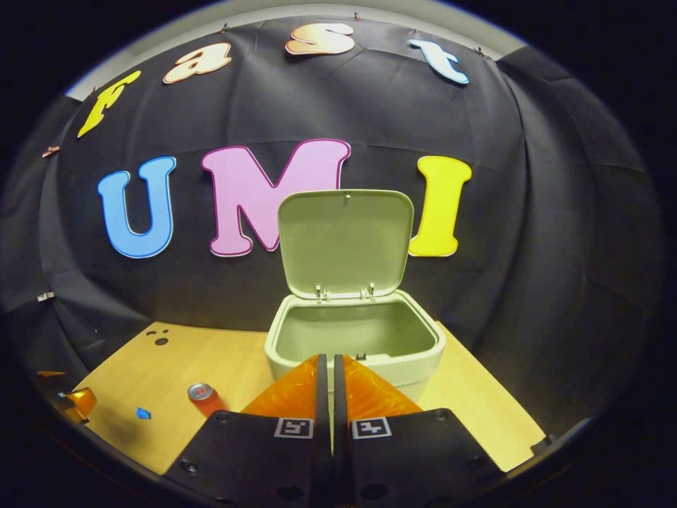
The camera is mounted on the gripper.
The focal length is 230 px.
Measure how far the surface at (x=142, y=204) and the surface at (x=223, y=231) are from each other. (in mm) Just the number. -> 281
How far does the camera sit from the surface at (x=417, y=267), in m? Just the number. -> 0.594
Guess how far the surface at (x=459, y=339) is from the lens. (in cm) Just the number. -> 72.4
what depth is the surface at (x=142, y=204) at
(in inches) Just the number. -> 17.1
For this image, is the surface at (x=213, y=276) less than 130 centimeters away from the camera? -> Yep
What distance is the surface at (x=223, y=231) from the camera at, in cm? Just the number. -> 50.5
